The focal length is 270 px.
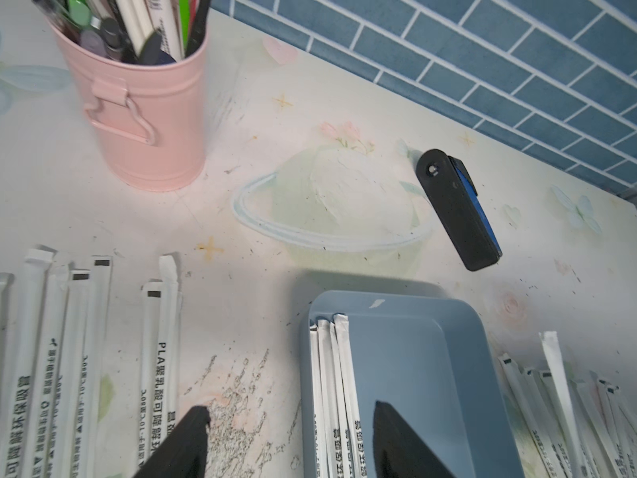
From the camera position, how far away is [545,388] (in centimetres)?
33.9

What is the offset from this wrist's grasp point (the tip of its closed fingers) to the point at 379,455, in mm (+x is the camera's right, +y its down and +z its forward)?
(30, 10, -6)

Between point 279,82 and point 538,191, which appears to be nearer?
point 279,82

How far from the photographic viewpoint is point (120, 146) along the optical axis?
19.6 centimetres

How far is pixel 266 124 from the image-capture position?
1.089ft

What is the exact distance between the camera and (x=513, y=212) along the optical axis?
47.4cm

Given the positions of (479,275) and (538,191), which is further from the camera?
(538,191)

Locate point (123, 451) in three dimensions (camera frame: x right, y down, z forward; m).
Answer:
(-0.132, 0.135, 0.160)

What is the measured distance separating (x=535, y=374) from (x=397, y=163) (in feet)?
0.973

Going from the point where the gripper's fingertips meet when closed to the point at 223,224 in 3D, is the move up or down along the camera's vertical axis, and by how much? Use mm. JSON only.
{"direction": "up", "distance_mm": 69}

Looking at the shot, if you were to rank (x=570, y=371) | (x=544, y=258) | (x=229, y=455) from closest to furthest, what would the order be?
(x=229, y=455) < (x=570, y=371) < (x=544, y=258)

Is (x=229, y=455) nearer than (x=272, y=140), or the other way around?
(x=229, y=455)

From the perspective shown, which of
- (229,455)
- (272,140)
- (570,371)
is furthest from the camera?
(570,371)

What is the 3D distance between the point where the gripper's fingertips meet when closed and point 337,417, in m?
0.157

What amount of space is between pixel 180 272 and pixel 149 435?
11.4 centimetres

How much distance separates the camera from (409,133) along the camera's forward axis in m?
0.444

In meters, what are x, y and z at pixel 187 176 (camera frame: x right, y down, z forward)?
(-0.127, -0.055, 0.248)

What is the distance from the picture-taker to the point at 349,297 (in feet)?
0.786

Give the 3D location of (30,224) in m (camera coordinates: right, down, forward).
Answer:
(-0.228, -0.011, 0.189)

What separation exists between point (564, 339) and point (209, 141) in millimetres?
515

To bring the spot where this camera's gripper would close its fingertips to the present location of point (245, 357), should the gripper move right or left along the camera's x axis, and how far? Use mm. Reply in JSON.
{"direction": "left", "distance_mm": 53}

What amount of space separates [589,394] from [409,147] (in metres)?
0.379

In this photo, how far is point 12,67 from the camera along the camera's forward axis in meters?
0.233

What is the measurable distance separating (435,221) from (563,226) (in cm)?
29.8

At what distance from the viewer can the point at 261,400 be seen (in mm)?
209

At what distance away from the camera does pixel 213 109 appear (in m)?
0.308

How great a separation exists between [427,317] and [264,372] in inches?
7.46
